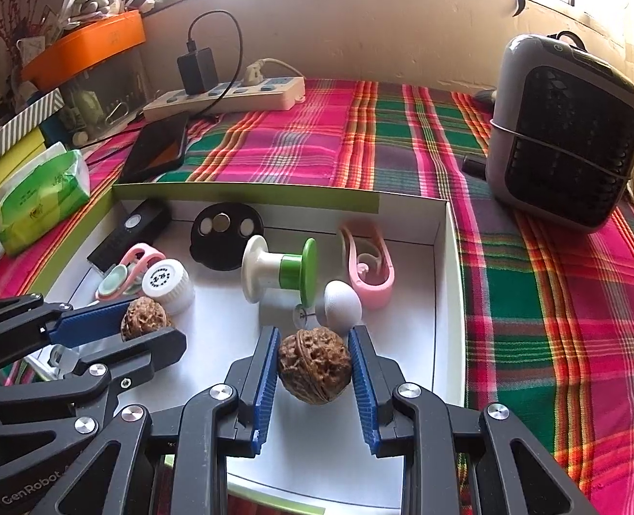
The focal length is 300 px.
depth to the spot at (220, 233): 6.4 in
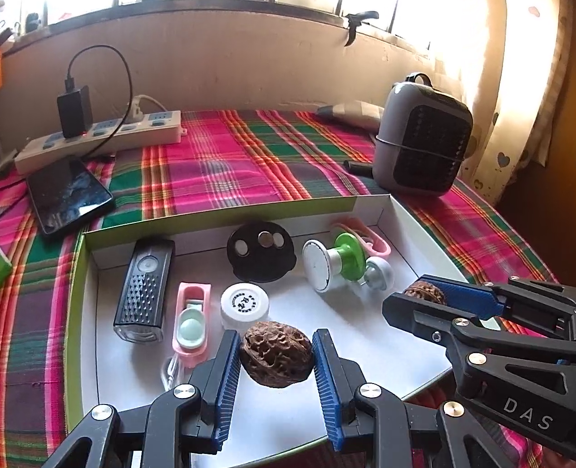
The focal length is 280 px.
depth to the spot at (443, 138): 10.5 in
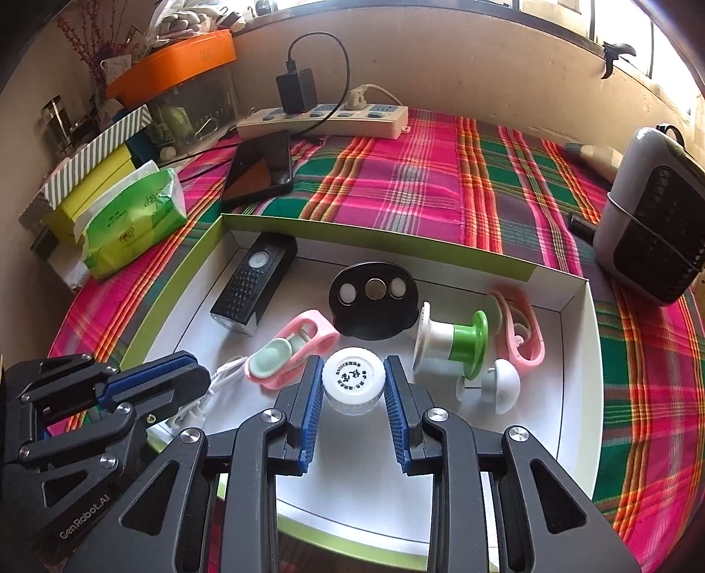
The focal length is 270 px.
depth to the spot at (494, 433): 2.8 in
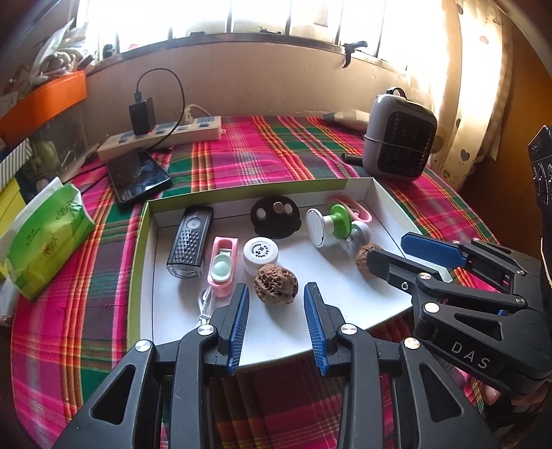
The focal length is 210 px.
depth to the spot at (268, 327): 5.5 in
